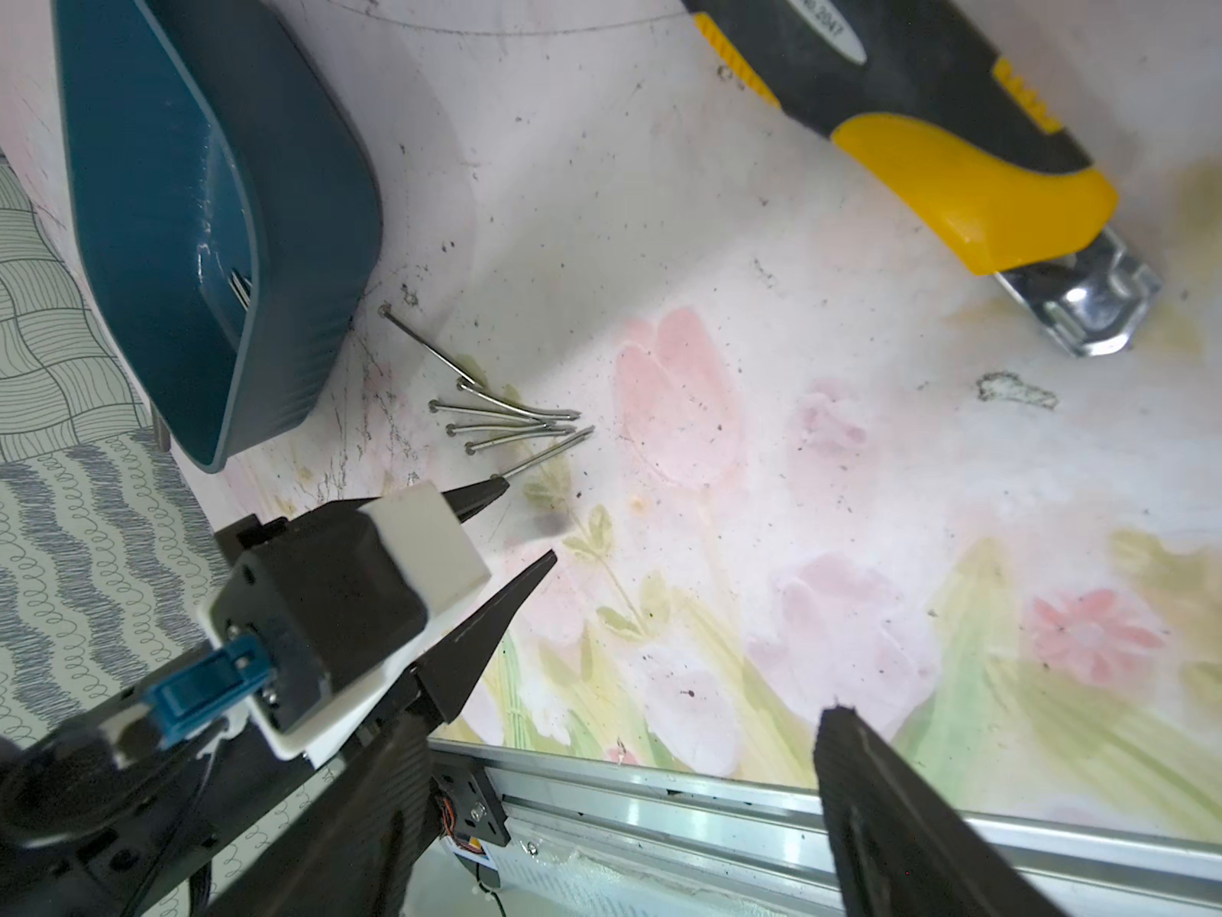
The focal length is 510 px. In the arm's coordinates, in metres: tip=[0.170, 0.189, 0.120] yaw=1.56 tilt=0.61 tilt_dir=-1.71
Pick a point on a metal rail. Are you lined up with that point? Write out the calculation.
Metal rail: pixel (764, 802)
Spot straight below the gripper: (803, 498)
Error right in the image ≈ 0.003 m
Error up in the image ≈ -0.150 m
Image right, in the arm's axes = (cos(yaw), sin(yaw)) = (cos(1.56), sin(1.56)) = (0.011, 1.000)
Image up, in the arm's axes = (-sin(yaw), cos(yaw)) = (-1.000, 0.011)
Move = error right × image right + error up × image up = 0.003 × (0.011, 1.000) + (-0.150) × (-1.000, 0.011) = (0.150, 0.001) m
New position = tip + move = (0.170, 0.189) + (0.150, 0.001) = (0.320, 0.190) m
Length of the move = √(0.150² + 0.001²) = 0.150 m
Lined up (within 0.02 m)? 0.150 ≥ 0.02, so no
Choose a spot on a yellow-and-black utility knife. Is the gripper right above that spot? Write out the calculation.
Yellow-and-black utility knife: pixel (962, 160)
Spot straight below the gripper: (803, 498)
Error right in the image ≈ 0.028 m
Error up in the image ≈ 0.095 m
Image right, in the arm's axes = (cos(yaw), sin(yaw)) = (cos(1.56), sin(1.56)) = (0.011, 1.000)
Image up, in the arm's axes = (-sin(yaw), cos(yaw)) = (-1.000, 0.011)
Move = error right × image right + error up × image up = 0.028 × (0.011, 1.000) + 0.095 × (-1.000, 0.011) = (-0.095, 0.029) m
New position = tip + move = (0.170, 0.189) + (-0.095, 0.029) = (0.075, 0.218) m
Length of the move = √((-0.095)² + 0.029²) = 0.099 m
Lined up (within 0.02 m)? 0.099 ≥ 0.02, so no
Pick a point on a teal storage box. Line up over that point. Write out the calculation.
Teal storage box: pixel (209, 199)
Spot straight below the gripper: (803, 498)
Error right in the image ≈ -0.390 m
Error up in the image ≈ 0.094 m
Image right, in the arm's axes = (cos(yaw), sin(yaw)) = (cos(1.56), sin(1.56)) = (0.011, 1.000)
Image up, in the arm's axes = (-sin(yaw), cos(yaw)) = (-1.000, 0.011)
Move = error right × image right + error up × image up = -0.390 × (0.011, 1.000) + 0.094 × (-1.000, 0.011) = (-0.098, -0.389) m
New position = tip + move = (0.170, 0.189) + (-0.098, -0.389) = (0.072, -0.200) m
Length of the move = √((-0.098)² + (-0.389)²) = 0.401 m
Lined up before moving (within 0.02 m)? 0.401 ≥ 0.02, so no
